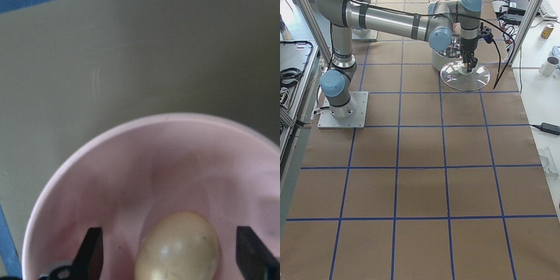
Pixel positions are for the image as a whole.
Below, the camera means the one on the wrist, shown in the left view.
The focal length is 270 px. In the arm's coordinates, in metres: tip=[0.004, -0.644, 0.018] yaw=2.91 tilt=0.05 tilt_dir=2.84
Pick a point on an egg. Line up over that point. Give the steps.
Egg: pixel (178, 251)
Going straight down, the gripper lands at: (168, 237)
Error right in the image ≈ 0.003 m
Error up in the image ≈ 0.001 m
Image right, in the arm's axes = (cos(yaw), sin(yaw)) = (cos(2.91), sin(2.91)) = (-0.973, 0.230)
Image up, in the arm's axes = (-sin(yaw), cos(yaw)) = (-0.230, -0.973)
Move = error right · image right + error up · image up = 0.003 · (-0.973, 0.230) + 0.001 · (-0.230, -0.973) = (-0.003, 0.000) m
Goal = tip + move = (0.004, -0.644) + (-0.003, 0.000) = (0.001, -0.644) m
Distance to move = √((-0.003)² + 0.000²) = 0.003 m
Lined up to begin with (within 0.02 m)? 0.003 < 0.02, so yes
